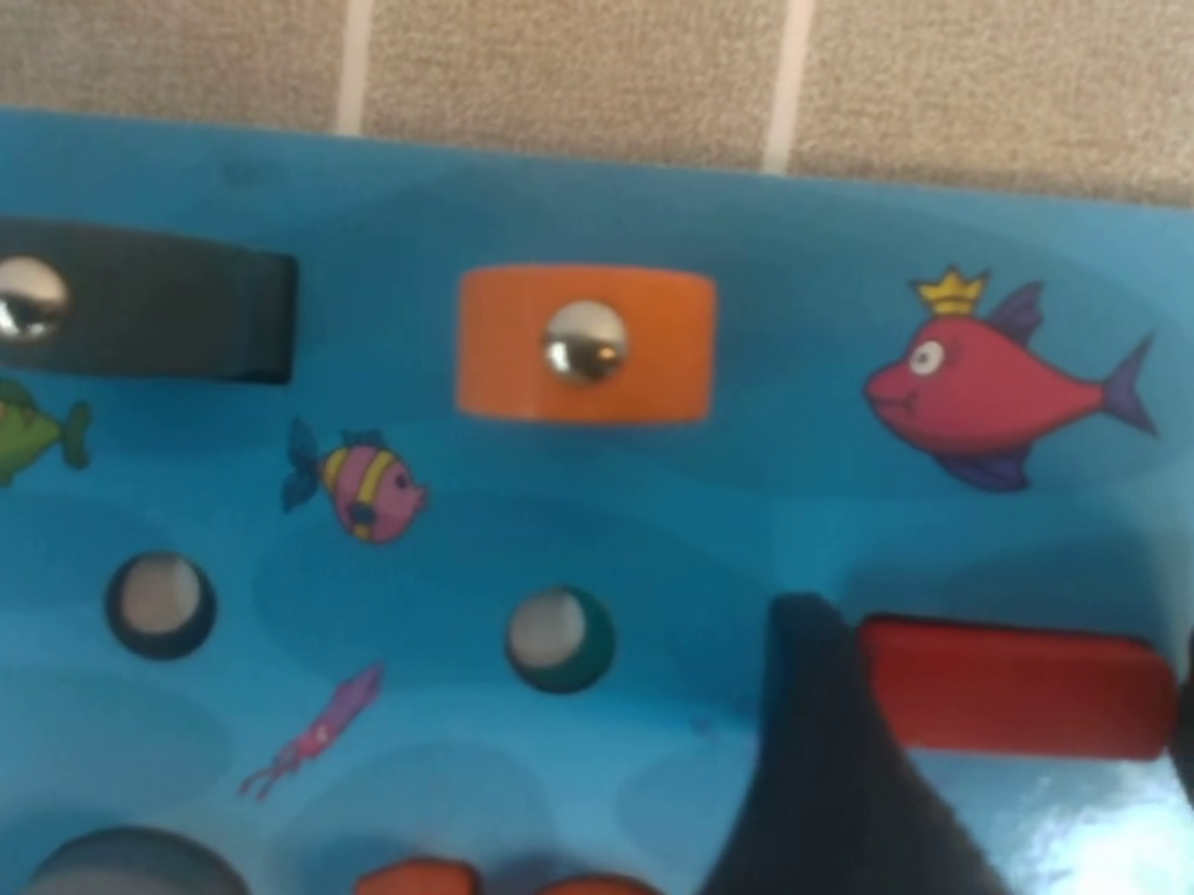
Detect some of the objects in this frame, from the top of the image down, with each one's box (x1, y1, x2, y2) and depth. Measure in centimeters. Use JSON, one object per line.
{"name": "blue fish puzzle board", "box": [0, 112, 1194, 895], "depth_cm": 12.9}
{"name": "orange block", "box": [457, 265, 716, 423], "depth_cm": 9.4}
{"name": "orange block", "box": [858, 617, 1177, 759], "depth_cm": 12.5}

